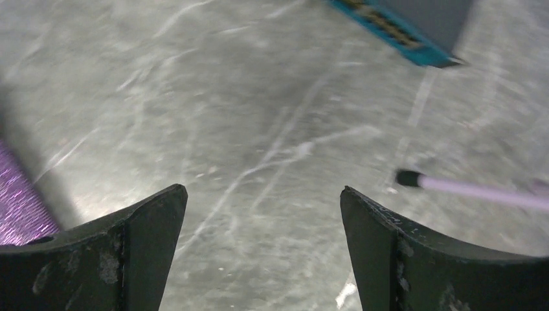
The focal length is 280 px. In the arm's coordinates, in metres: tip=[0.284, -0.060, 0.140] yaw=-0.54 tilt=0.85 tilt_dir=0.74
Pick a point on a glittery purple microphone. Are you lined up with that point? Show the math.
Glittery purple microphone: pixel (27, 223)
Spot straight below the gripper: (227, 164)
Error right in the image ≈ -0.157 m
Error up in the image ≈ -0.040 m
Image right, in the arm's axes = (cos(yaw), sin(yaw)) = (cos(-0.54), sin(-0.54)) = (0.858, -0.514)
Image up, in the arm's axes = (-sin(yaw), cos(yaw)) = (0.514, 0.858)
Move = error right * image right + error up * image up = -0.157 * (0.858, -0.514) + (-0.040) * (0.514, 0.858) = (-0.155, 0.046) m
Goal = tip + move = (0.284, -0.060) + (-0.155, 0.046) = (0.129, -0.014) m
Length of the move = sqrt((-0.155)^2 + 0.046^2) = 0.162 m
Lined up (within 0.02 m)? 0.162 >= 0.02, so no
